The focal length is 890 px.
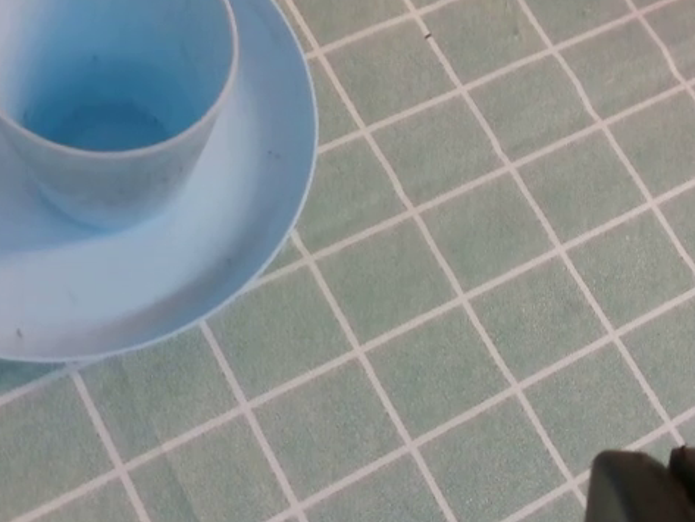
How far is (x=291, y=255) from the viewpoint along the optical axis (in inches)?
14.29

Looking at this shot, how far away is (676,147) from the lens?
0.421 meters

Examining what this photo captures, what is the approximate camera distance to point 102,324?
0.331 metres

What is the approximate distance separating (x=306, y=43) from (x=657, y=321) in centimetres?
19.4

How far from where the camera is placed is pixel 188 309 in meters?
0.337

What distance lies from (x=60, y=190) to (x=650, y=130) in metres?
0.266

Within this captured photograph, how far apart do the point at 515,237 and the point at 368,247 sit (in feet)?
0.215

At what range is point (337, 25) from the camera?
16.02 inches

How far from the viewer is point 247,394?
33.9cm

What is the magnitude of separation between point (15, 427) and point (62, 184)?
0.089m

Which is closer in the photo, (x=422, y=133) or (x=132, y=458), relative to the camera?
(x=132, y=458)

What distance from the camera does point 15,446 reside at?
0.313 meters

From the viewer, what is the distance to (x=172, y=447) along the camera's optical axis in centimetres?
32.5

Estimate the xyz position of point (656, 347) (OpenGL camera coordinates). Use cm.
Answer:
(13.0, -3.7, -38.3)

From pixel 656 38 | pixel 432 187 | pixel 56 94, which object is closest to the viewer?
pixel 56 94

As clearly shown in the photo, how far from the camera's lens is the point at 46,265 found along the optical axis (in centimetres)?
33.6

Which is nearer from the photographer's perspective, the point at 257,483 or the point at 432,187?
the point at 257,483

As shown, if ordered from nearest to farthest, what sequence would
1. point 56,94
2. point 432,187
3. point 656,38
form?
point 56,94
point 432,187
point 656,38

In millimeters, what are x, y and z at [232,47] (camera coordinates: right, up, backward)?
(-38, 71, -298)

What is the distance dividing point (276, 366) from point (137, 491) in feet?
0.227

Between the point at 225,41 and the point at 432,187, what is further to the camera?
the point at 432,187

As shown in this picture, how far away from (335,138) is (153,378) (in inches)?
5.11

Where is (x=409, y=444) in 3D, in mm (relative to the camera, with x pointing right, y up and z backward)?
(24, -71, -346)
